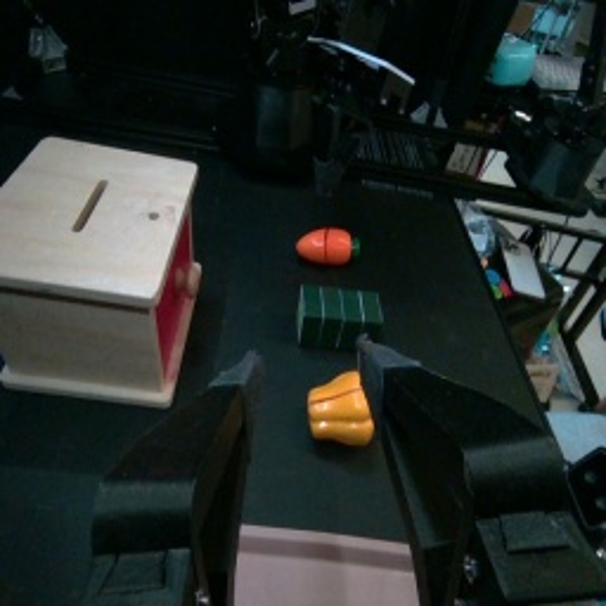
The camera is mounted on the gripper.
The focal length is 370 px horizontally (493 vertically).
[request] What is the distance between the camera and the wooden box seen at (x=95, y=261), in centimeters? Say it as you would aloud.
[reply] twenty-seven centimetres
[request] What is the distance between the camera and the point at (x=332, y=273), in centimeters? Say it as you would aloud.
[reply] forty-six centimetres
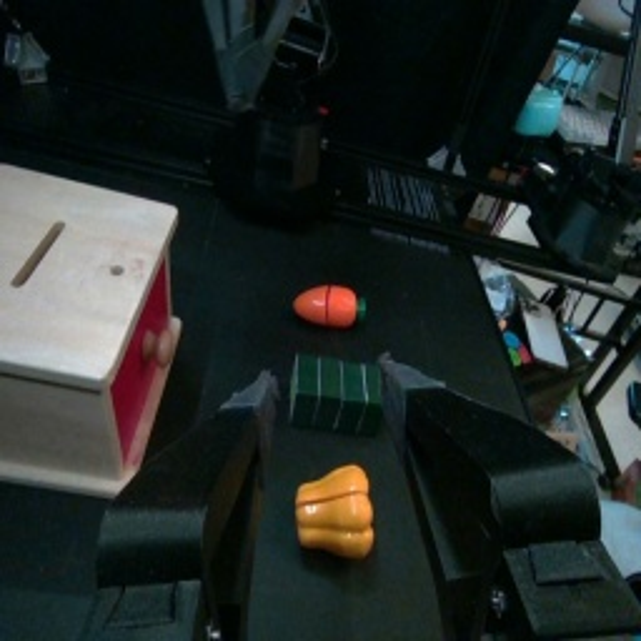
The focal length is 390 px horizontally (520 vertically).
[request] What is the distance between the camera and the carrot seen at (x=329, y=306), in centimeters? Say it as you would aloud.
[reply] forty-two centimetres
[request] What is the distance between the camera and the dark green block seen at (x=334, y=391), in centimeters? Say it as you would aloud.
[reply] thirty-four centimetres
